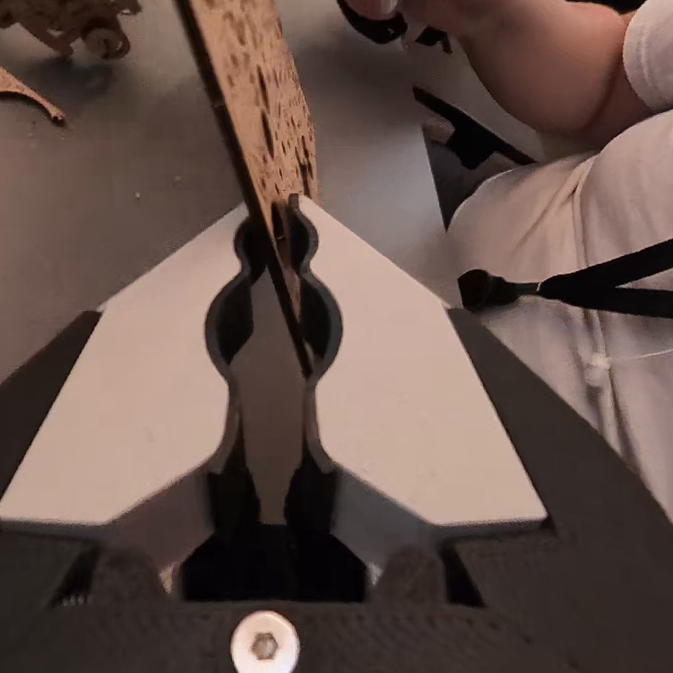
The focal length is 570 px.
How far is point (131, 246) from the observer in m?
0.193

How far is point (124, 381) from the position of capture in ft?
0.267

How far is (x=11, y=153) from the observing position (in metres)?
0.178

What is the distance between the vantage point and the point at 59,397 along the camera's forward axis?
0.078 meters

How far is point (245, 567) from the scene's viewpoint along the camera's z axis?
16.5 centimetres

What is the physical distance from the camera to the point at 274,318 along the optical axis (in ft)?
0.715

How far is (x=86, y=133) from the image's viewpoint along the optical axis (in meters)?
0.197

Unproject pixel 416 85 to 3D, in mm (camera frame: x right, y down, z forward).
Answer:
(78, -261, 559)

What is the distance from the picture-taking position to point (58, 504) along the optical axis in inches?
2.63

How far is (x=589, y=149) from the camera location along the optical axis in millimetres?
487
